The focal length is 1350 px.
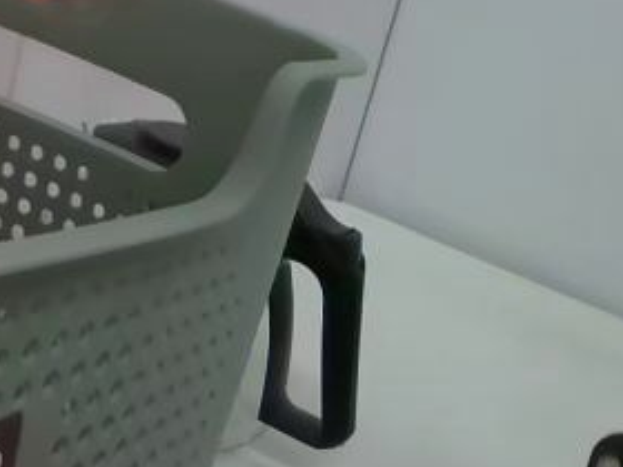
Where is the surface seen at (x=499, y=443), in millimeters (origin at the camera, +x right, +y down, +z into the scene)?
(93, 105, 664)

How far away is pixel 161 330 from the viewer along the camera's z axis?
1.159 ft

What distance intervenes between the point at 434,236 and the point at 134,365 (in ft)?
2.225

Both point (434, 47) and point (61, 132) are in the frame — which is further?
point (434, 47)

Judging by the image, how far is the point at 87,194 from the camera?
1.569 feet

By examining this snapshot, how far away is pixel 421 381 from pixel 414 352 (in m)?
0.043

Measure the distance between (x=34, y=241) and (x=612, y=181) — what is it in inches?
27.87

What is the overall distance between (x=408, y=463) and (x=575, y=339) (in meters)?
0.279

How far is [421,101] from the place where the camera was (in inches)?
39.45

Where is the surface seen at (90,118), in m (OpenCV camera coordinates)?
(-0.118, -0.061, 0.739)

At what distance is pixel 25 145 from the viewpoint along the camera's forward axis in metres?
0.488

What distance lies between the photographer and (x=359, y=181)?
1.037m

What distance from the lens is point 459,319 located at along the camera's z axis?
83.3 centimetres

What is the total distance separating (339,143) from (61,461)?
2.374 ft

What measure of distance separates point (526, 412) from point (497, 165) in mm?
304

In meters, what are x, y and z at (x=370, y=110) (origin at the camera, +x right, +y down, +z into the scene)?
(0.045, -0.093, 1.025)

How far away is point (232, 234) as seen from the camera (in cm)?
37.1

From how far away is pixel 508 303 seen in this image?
89.4 centimetres

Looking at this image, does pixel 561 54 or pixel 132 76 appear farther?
pixel 561 54

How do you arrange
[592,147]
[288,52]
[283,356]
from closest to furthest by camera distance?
[288,52] → [283,356] → [592,147]

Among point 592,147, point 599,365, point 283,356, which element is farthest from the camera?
point 592,147

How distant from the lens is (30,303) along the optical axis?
29.0 cm

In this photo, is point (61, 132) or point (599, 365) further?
point (599, 365)
